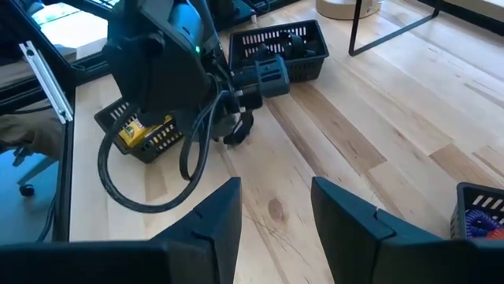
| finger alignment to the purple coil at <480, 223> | right: 19.4 cm, then down: 9.6 cm |
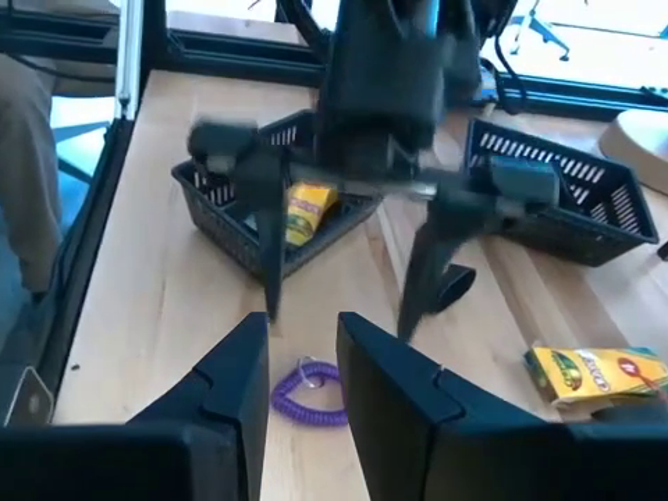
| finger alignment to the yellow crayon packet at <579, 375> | right: 19.4 cm, then down: 12.5 cm |
